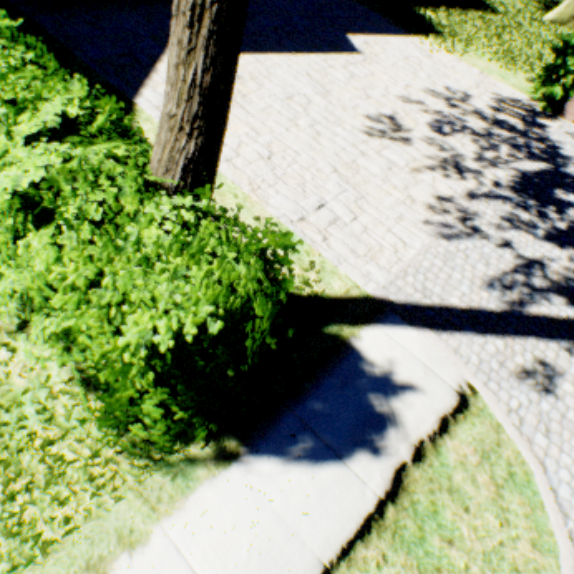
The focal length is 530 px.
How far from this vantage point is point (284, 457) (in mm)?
5334

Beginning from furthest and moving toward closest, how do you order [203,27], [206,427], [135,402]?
[206,427]
[135,402]
[203,27]

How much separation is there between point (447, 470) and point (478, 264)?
3.59 meters

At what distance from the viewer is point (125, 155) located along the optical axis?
4.59 m

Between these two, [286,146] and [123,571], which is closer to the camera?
[123,571]

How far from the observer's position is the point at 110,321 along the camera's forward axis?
12.3ft

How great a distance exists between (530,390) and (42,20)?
33.9 ft

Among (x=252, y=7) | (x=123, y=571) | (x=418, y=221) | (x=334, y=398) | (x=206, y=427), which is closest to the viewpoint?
(x=123, y=571)

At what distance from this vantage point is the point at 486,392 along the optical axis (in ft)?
21.6

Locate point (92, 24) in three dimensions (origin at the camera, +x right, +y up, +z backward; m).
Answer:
(-3.96, 5.35, -9.92)

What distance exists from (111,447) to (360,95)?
8.93 metres

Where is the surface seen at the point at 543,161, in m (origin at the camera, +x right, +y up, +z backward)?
(5.55, 2.79, -11.43)

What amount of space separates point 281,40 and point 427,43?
5125mm

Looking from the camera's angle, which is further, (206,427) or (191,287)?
(206,427)

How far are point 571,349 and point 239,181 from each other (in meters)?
5.21

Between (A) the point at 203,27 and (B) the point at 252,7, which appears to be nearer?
(A) the point at 203,27

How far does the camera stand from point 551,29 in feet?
64.7

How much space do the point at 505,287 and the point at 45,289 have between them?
6.40m

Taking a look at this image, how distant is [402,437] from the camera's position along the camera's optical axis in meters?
5.87

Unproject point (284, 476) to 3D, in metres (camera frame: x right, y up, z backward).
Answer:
(-0.03, -1.68, -5.22)

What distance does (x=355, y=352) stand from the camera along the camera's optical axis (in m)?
6.40

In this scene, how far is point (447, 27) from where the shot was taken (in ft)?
52.8

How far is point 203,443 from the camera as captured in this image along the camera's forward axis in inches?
204
